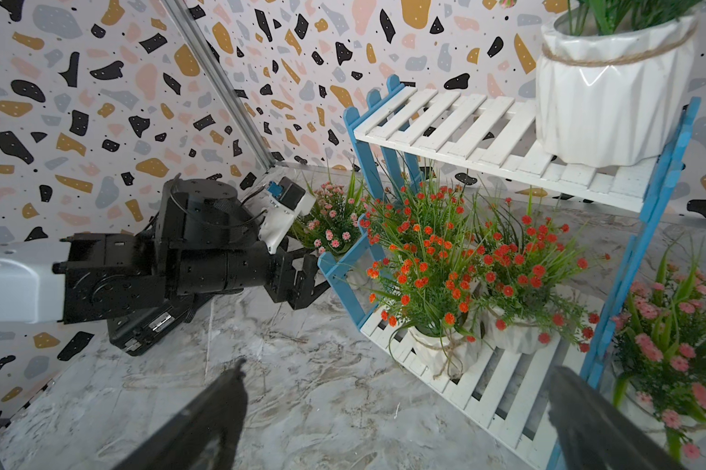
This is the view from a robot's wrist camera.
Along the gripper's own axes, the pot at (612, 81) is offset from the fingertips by 12.4 centimeters right, 6.8 centimeters up and 13.2 centimeters forward.
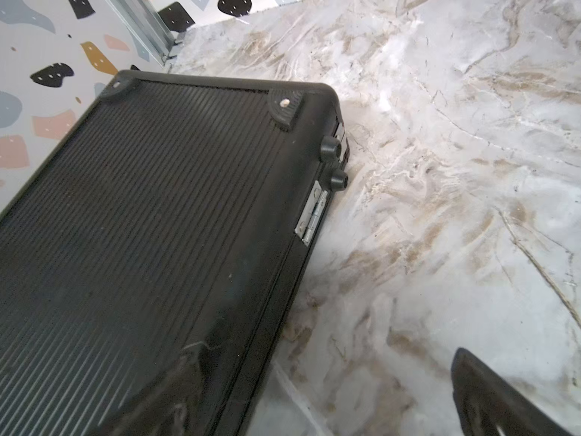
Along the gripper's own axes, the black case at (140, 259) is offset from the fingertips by 9.4 centimeters left, 1.3 centimeters up and 4.4 centimeters forward.
